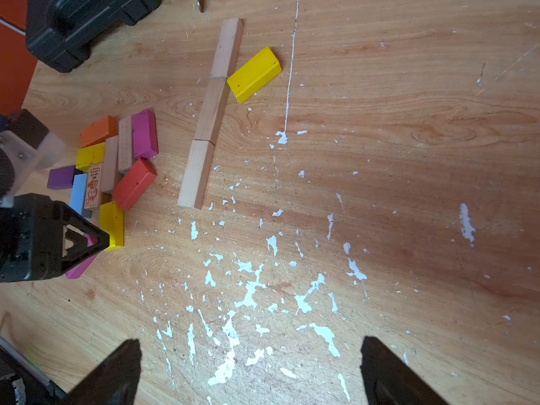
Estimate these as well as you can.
[request] teleop here, will the yellow block @ 260,70 fit between the pads at 20 mm open?
[reply] Nope.
[request] Which is the more faraway one, the orange block @ 104,128 or the yellow block @ 260,70?
[reply] orange block
